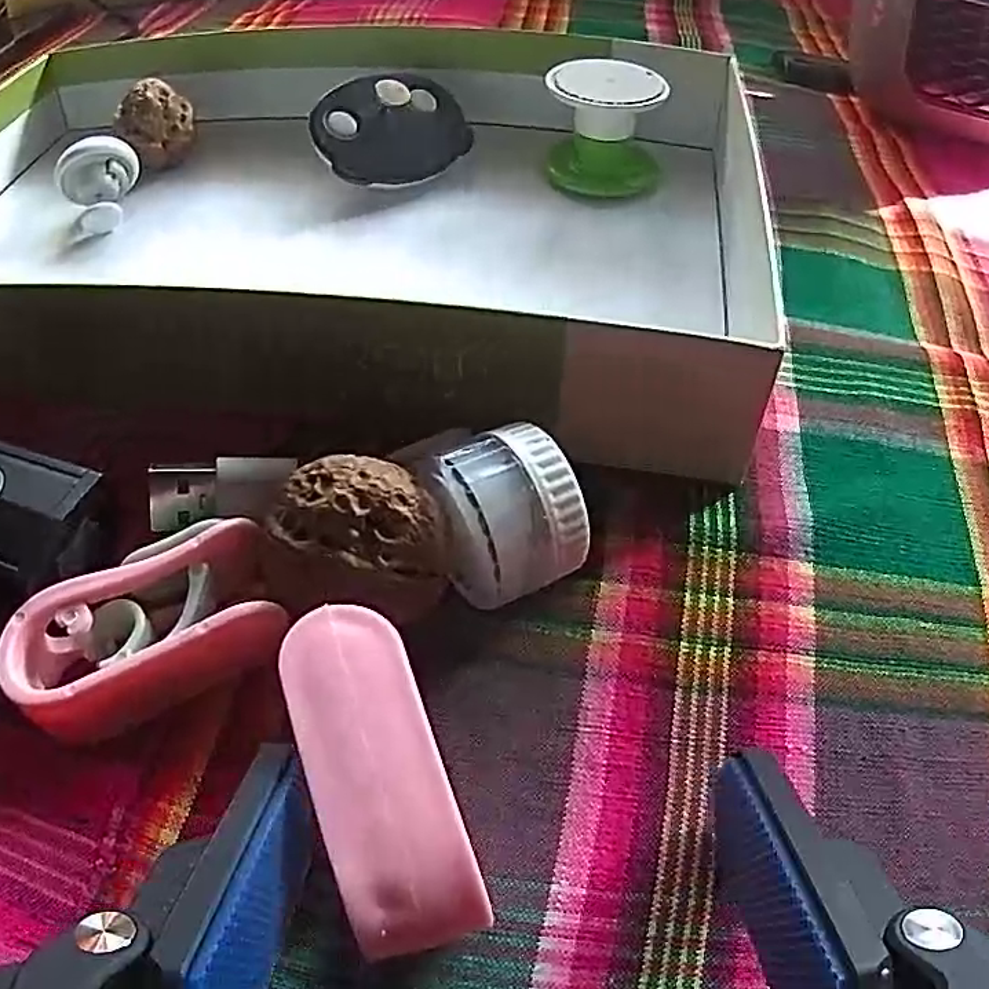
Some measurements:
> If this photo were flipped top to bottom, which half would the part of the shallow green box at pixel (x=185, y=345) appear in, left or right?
Left
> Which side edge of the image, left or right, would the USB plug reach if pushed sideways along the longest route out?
Right
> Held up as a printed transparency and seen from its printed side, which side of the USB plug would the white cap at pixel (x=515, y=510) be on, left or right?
Right
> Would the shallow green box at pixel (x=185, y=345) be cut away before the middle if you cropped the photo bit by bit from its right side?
No
